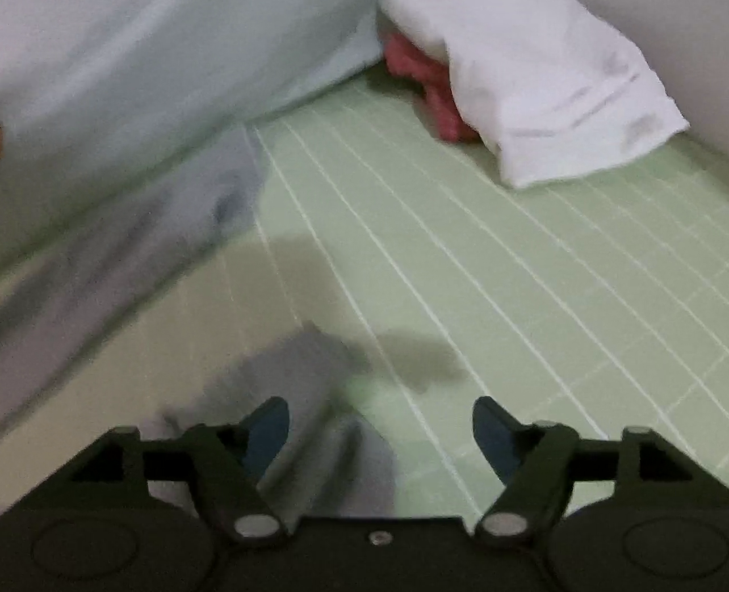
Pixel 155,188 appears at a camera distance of 46 centimeters.
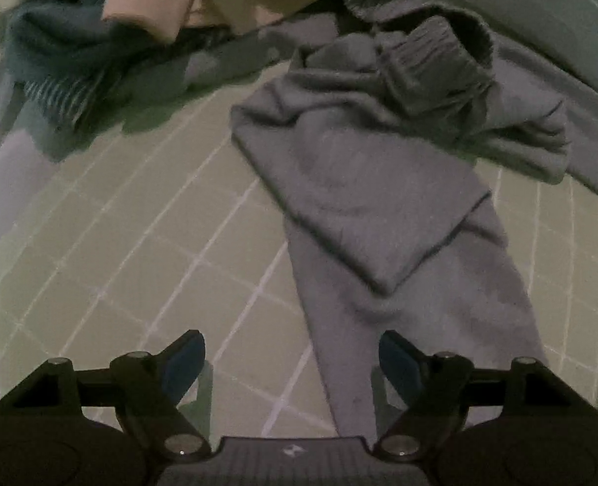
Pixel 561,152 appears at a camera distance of 25 centimeters.
